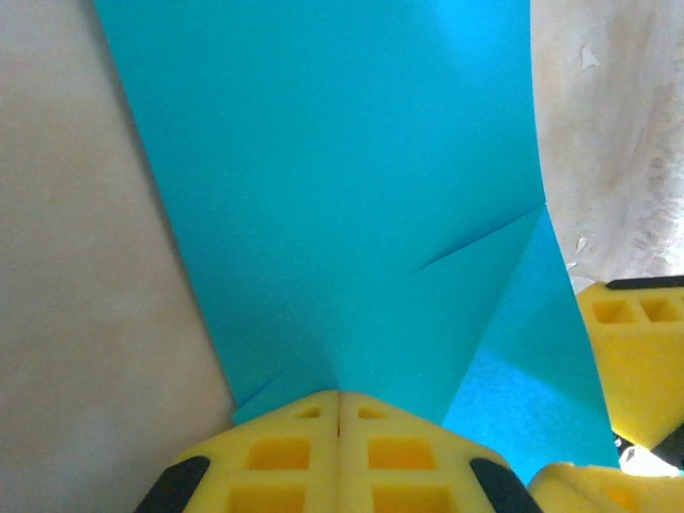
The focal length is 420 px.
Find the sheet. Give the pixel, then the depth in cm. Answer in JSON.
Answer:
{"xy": [342, 160], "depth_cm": 7.7}

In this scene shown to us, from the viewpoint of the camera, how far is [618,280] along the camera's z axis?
137mm

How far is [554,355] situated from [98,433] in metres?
0.119

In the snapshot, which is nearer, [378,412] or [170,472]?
[170,472]

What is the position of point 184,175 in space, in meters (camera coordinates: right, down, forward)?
(-0.021, -0.012, 0.059)

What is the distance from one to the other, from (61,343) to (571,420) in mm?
141

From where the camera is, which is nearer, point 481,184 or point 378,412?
point 378,412

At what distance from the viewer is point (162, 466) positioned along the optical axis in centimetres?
7.0

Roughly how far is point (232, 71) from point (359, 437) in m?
0.061

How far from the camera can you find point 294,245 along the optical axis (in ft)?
0.246

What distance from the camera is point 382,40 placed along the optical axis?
7.5 cm

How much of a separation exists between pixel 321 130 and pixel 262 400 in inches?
2.00

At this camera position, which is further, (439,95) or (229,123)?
(439,95)

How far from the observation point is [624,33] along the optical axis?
141mm

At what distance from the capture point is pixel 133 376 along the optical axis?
6.3 cm

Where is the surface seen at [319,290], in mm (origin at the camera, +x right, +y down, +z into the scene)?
(-3, 6, 82)

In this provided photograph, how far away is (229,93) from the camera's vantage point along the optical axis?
0.197ft

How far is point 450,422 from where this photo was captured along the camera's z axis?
4.99 inches
